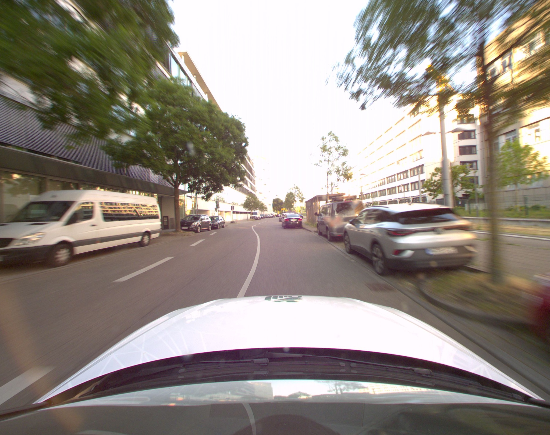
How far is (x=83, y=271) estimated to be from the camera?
258 inches

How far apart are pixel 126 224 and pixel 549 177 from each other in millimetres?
36819

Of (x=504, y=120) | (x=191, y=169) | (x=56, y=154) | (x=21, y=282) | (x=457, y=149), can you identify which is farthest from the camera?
(x=457, y=149)

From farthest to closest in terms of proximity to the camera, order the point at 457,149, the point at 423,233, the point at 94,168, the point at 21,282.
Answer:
the point at 457,149 > the point at 94,168 > the point at 21,282 > the point at 423,233

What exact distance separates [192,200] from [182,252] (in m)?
22.3

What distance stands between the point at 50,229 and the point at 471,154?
202 feet

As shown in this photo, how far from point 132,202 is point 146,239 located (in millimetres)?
1985

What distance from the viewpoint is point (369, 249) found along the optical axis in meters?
5.69

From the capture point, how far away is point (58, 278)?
230 inches

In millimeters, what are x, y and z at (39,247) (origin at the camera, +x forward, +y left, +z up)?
(6758, 6775, -839)

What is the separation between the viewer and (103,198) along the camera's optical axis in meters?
9.14

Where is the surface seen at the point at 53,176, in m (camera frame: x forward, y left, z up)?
(11.97, 11.44, 2.12)

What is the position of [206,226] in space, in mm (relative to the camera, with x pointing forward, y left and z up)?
(20985, 6205, -751)

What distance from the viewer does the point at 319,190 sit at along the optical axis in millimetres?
16951

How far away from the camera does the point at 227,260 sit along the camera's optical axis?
7434 millimetres

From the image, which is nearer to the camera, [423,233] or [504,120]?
[504,120]

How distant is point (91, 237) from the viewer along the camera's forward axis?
8.41m

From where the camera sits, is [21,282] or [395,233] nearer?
[395,233]

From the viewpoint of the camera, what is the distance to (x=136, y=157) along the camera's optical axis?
1210 centimetres

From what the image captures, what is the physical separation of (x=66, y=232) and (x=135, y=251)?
2985mm

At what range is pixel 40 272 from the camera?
6574 millimetres

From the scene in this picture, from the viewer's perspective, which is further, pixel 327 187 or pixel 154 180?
pixel 154 180

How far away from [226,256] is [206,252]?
1.35 metres
